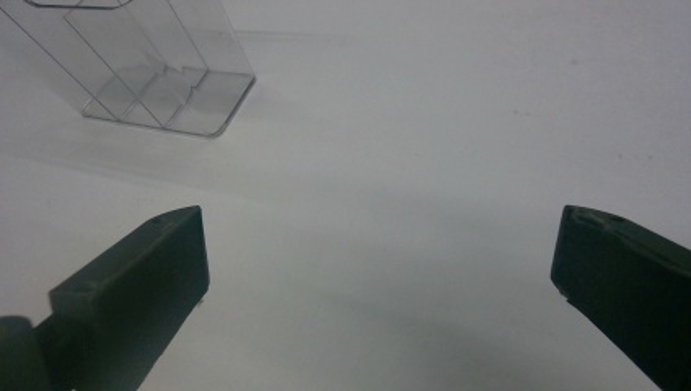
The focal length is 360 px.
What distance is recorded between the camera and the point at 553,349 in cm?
12.9

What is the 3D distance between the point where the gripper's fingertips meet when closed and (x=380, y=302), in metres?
0.054

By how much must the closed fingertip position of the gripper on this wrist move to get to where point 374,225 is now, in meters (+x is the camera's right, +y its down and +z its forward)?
(0.005, 0.008, 0.057)

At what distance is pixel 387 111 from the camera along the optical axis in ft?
0.679

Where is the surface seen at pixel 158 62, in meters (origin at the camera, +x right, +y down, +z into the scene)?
(-0.094, -0.067, 0.177)

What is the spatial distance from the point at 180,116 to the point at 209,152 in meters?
0.030

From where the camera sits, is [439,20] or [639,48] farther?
[439,20]

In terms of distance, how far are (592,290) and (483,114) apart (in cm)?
13.4

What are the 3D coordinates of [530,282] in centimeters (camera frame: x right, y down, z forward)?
(7.5, 3.6, 14.3)

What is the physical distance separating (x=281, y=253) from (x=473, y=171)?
102 millimetres

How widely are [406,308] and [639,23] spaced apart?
0.219 m

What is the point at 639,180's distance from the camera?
0.158 meters

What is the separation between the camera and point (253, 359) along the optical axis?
0.146 meters

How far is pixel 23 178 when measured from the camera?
0.762 ft

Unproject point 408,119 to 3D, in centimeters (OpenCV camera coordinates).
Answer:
(3.6, -4.2, 20.0)

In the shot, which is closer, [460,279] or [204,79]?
[460,279]

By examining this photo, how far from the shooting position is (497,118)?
0.624 ft

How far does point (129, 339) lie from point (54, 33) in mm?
191

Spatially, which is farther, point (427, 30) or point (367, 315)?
point (427, 30)

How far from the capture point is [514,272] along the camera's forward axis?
0.479 ft

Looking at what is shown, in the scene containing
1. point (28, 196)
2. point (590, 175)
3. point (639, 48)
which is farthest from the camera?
point (28, 196)

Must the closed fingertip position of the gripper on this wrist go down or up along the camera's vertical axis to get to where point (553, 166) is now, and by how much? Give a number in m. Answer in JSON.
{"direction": "up", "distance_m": 0.020}

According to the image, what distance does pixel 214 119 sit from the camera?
0.227 meters

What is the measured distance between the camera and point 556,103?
0.189 metres

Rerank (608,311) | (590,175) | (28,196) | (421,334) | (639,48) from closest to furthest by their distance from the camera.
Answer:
(608,311) < (421,334) < (590,175) < (639,48) < (28,196)

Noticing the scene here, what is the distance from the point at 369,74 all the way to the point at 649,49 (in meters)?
0.157

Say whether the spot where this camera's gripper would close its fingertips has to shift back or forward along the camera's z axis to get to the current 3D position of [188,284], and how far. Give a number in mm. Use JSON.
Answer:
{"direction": "back", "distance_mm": 33}
